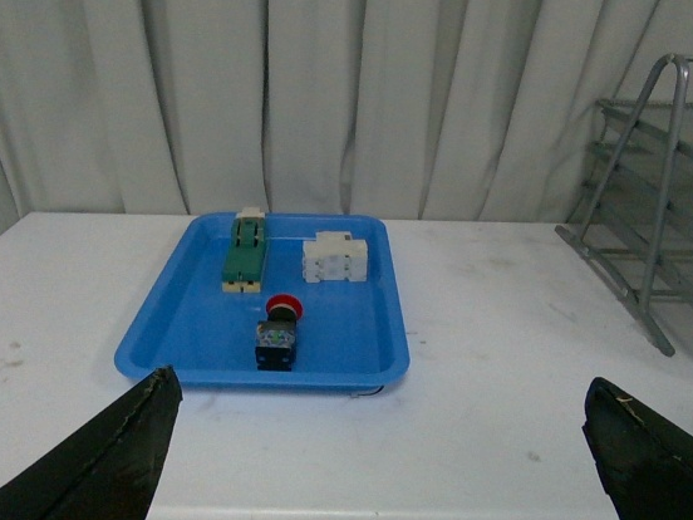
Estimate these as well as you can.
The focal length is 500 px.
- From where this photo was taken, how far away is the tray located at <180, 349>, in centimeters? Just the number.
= 49.7
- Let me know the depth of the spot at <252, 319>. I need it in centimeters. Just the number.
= 54.2
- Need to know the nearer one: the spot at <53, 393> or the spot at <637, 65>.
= spot at <53, 393>
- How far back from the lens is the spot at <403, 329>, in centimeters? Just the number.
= 48.4
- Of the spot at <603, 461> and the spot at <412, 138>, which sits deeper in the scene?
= spot at <412, 138>
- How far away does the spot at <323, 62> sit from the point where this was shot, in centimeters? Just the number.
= 62.3
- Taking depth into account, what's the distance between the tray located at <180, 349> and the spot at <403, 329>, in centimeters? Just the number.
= 22.4
